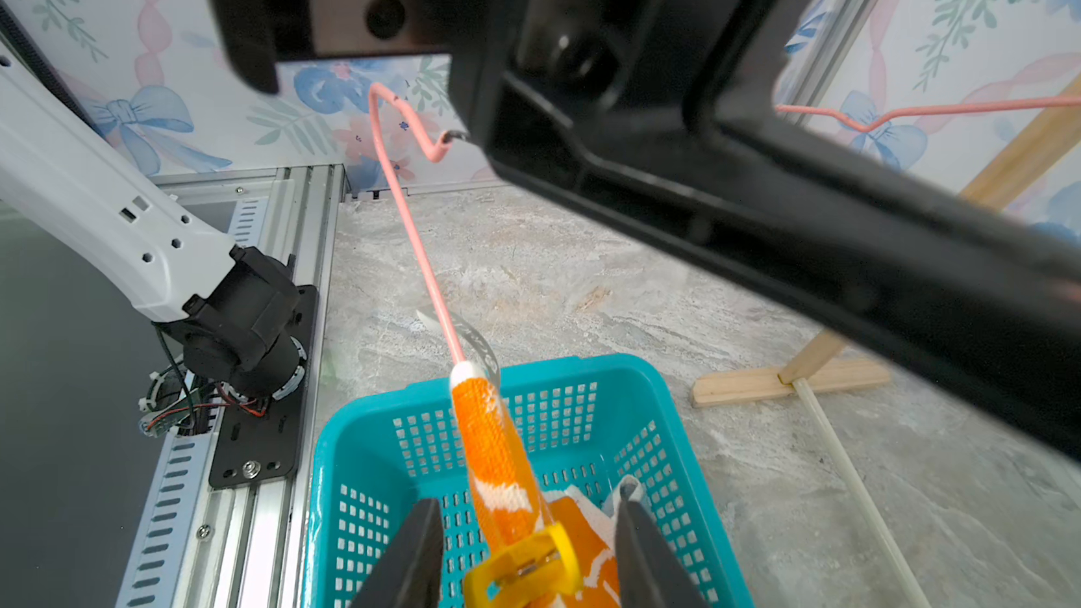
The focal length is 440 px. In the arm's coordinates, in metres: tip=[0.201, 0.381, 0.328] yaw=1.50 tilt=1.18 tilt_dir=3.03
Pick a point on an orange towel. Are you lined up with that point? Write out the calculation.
Orange towel: pixel (490, 444)
Going straight down, the gripper lands at: (535, 543)
Error right in the image ≈ -0.014 m
Error up in the image ≈ 0.025 m
Image right, in the arm's axes = (cos(yaw), sin(yaw)) = (cos(1.50), sin(1.50)) = (0.071, 0.997)
Image up, in the arm's axes = (-sin(yaw), cos(yaw)) = (-0.997, 0.071)
Move = error right × image right + error up × image up = -0.014 × (0.071, 0.997) + 0.025 × (-0.997, 0.071) = (-0.026, -0.012) m
New position = tip + move = (0.201, 0.381) + (-0.026, -0.012) = (0.175, 0.369) m
Distance to move = √((-0.026)² + (-0.012)²) = 0.029 m
Lined up (within 0.02 m)? 0.029 ≥ 0.02, so no
